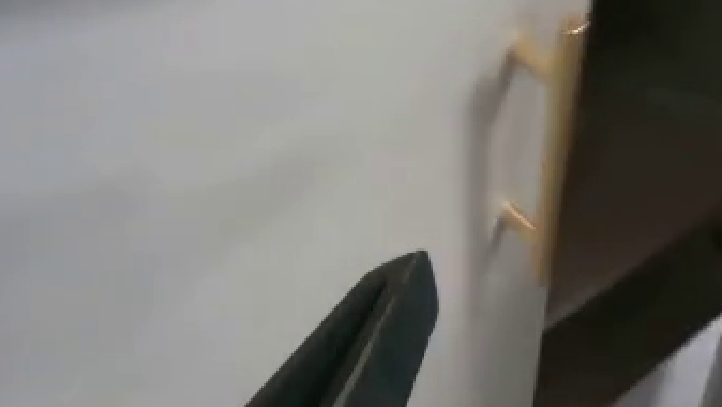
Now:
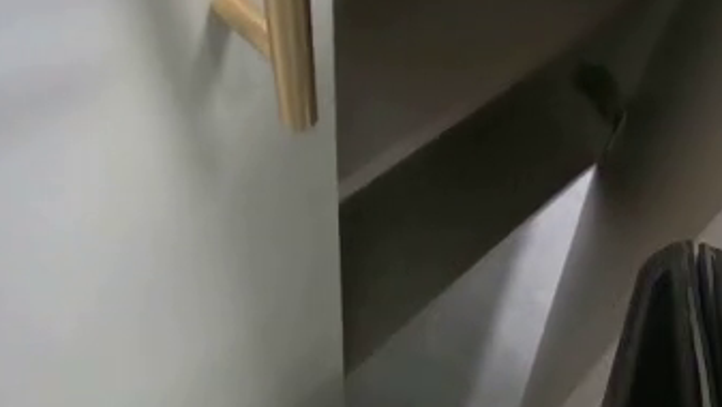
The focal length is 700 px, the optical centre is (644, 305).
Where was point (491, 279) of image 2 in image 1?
out of view
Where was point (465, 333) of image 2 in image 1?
out of view
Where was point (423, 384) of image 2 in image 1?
out of view
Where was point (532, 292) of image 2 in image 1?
out of view
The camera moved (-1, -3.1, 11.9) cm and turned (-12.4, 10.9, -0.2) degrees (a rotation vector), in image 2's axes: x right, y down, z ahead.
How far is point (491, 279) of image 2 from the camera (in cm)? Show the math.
In image 1: out of view, so can't triangulate
Depth ≈ 86.4 cm
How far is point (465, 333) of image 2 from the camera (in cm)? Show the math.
In image 1: out of view, so can't triangulate
Depth ≈ 81.9 cm
